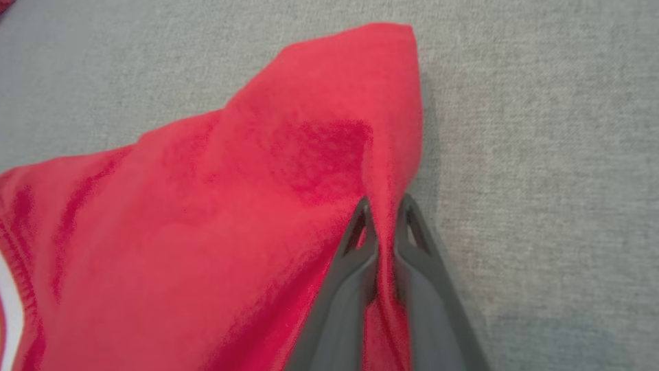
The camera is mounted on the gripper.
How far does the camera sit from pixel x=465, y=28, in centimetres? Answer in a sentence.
From where the picture was taken, pixel x=465, y=28 is about 13.2 centimetres away.
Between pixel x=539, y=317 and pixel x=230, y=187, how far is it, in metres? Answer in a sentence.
The distance from pixel x=230, y=187 to pixel x=539, y=317 is 0.118 metres.
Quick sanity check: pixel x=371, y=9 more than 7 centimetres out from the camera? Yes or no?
yes
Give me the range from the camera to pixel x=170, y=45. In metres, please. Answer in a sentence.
Pixel x=170, y=45 has a depth from the camera of 0.202 metres.
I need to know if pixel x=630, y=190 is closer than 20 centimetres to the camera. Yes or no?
yes
